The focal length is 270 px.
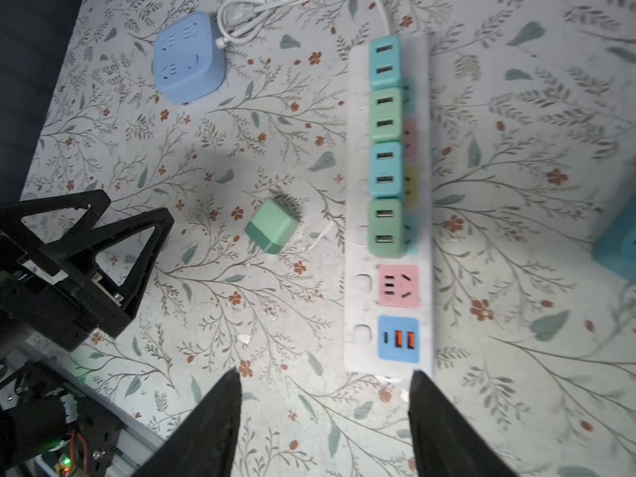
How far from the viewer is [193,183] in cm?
36.3

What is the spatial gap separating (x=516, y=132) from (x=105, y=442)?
0.57m

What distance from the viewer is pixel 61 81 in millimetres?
489

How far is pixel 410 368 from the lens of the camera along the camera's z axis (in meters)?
0.23

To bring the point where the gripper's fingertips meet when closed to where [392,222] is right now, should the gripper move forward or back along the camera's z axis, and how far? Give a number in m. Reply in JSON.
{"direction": "forward", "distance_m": 0.101}

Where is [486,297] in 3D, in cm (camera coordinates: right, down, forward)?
(15.1, 4.9, 23.6)

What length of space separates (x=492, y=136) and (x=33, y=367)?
673 millimetres

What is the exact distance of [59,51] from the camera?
0.52 m

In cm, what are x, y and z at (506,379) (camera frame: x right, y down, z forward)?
(16.0, 11.1, 22.6)

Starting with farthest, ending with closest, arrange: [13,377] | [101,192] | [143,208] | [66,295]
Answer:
[13,377] → [143,208] → [101,192] → [66,295]

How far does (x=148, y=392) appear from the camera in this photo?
35.0cm

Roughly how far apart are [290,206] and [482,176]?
7.84 inches

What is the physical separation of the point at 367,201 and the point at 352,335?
11.5 centimetres

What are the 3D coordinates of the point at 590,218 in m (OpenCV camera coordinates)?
(0.228, -0.016, 0.217)

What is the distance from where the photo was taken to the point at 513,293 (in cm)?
23.0

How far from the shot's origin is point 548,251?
22.4 cm

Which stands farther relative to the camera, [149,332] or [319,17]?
[149,332]

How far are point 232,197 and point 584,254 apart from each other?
14.02 inches

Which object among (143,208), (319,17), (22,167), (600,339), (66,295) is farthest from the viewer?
(22,167)

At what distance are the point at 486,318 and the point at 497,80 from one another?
21.2 cm

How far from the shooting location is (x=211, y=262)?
0.34m

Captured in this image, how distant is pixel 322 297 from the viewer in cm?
28.8

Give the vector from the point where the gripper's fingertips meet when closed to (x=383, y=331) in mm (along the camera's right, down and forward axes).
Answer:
(56, 28, 139)

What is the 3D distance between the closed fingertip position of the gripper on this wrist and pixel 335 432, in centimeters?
21.8

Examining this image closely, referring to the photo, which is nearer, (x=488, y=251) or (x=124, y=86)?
(x=488, y=251)

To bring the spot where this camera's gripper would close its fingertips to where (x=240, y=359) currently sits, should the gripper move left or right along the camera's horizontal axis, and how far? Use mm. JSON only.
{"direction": "left", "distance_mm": 90}

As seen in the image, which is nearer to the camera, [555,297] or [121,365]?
[555,297]
